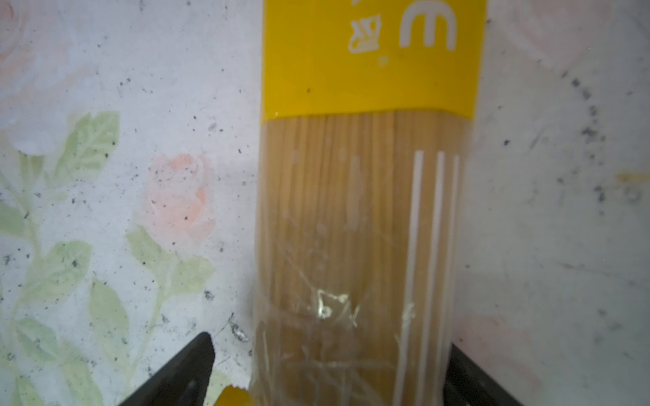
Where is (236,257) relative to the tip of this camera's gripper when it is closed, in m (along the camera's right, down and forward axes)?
(-0.039, -0.031, 0.018)

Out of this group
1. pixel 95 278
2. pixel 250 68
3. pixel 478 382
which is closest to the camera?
pixel 478 382

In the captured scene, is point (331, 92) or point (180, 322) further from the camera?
point (180, 322)

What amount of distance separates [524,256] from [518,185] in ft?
0.085

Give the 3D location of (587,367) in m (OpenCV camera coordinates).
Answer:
(0.103, 0.054, 0.087)

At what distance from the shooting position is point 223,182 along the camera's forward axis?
4.40 inches

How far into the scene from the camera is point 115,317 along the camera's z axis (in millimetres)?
127

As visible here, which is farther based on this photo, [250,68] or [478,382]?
[250,68]

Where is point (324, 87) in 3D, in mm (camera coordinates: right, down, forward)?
(2, -41, 79)

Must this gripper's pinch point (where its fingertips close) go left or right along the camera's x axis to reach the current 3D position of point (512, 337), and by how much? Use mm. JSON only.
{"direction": "right", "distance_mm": 78}

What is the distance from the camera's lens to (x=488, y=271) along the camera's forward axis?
0.300 feet

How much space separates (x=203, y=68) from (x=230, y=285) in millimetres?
101

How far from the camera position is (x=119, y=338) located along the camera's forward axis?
12.7 cm

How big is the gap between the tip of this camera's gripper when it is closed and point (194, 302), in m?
0.068

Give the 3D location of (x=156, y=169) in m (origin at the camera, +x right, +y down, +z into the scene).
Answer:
(-0.084, -0.022, 0.118)

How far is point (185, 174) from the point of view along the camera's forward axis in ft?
0.378

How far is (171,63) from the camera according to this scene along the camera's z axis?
114 millimetres

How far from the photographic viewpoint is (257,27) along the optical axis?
106mm

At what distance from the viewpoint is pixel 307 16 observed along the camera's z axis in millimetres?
79

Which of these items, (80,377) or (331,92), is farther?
(80,377)

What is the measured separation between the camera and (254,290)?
0.111 meters

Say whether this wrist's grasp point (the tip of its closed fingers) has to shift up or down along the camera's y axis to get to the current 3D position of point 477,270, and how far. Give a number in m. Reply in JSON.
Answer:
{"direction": "up", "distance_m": 0.029}

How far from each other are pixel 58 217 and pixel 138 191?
0.057m

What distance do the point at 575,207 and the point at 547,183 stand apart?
0.041 feet

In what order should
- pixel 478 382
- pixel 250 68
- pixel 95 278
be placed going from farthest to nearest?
pixel 95 278
pixel 250 68
pixel 478 382

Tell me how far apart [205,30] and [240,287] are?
11.8 cm
